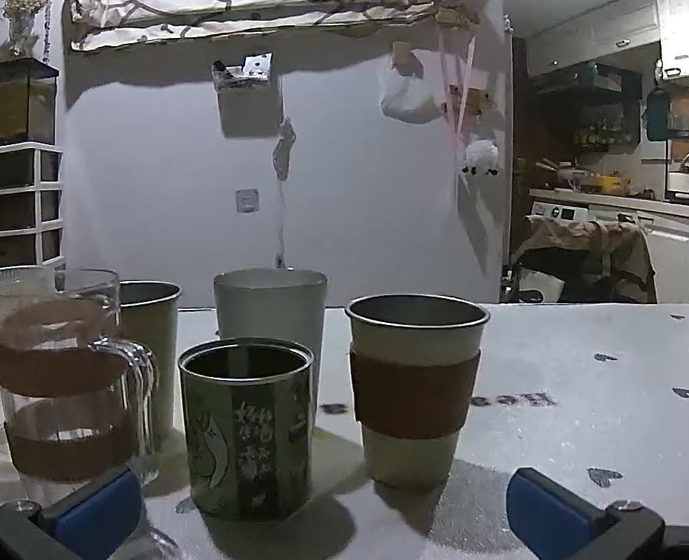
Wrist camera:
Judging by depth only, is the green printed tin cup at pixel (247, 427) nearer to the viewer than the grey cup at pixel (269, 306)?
Yes
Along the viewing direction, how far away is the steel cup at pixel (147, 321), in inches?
Approximately 13.3 inches
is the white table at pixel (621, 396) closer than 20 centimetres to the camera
No
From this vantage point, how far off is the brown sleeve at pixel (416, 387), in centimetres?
Approximately 30.0 centimetres
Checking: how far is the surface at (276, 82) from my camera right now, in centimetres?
Approximately 129.3 centimetres
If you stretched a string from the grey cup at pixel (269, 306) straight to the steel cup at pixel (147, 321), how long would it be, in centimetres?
Approximately 7.9 centimetres
